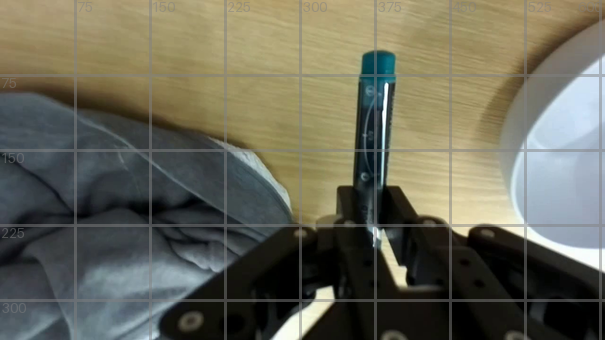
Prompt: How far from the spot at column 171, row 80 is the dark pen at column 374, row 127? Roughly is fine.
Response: About 16 cm.

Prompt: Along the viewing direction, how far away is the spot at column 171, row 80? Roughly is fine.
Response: About 24 cm.

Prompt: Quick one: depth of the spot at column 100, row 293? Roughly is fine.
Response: About 24 cm.

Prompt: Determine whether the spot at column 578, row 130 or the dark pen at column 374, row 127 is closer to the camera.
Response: The dark pen at column 374, row 127.

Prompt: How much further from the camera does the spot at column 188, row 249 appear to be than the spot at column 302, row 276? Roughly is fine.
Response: About 12 cm.

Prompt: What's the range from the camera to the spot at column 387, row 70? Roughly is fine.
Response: About 14 cm.

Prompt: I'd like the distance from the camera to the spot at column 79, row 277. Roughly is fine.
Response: About 23 cm.

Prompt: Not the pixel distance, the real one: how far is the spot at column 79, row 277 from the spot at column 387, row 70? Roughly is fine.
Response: About 23 cm.

